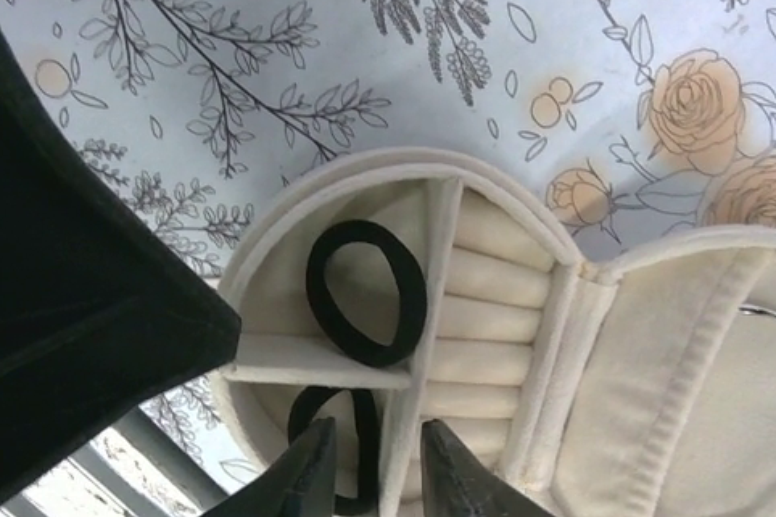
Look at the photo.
the cream round jewelry box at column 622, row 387 distance from fingertips:
64mm
